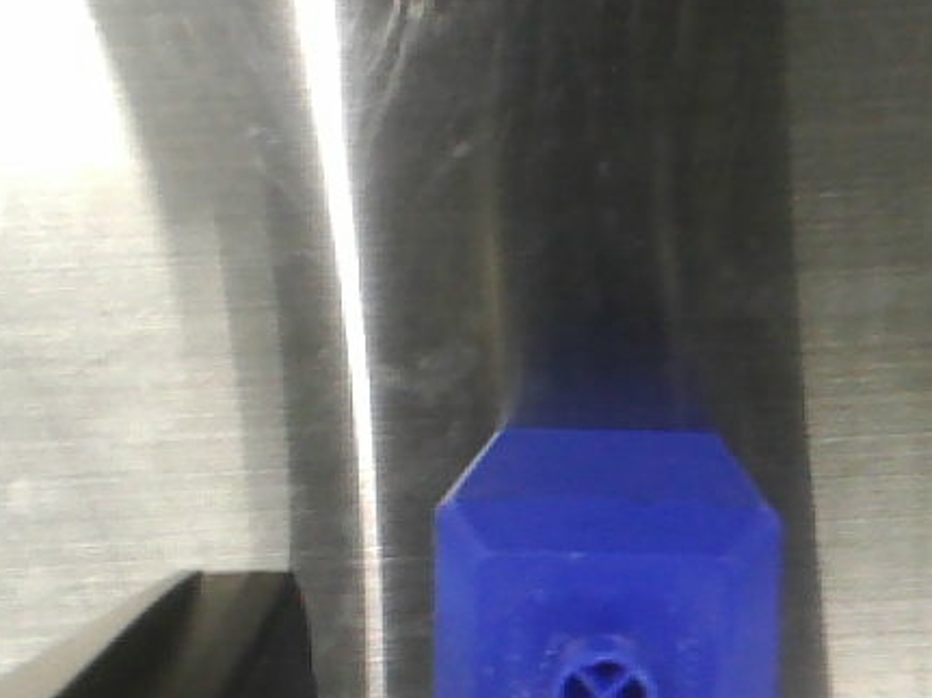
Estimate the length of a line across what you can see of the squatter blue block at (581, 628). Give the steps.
Actual size ≈ 4.6 cm
Opposite edges: (437, 626), (777, 633)
Size in the image = sqrt((777 - 437)^2 + (633 - 626)^2) = 340 px
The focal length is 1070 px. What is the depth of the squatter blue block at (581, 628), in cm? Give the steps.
Depth = focal length * actual size / size in the image = 1070 * 4.6 / 340 = 14.5 cm
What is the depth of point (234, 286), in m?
0.204
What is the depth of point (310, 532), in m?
0.210
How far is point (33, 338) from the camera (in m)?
0.205
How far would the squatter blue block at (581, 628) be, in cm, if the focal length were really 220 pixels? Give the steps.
Depth = focal length * actual size / size in the image = 220 * 4.6 / 340 = 3.0 cm
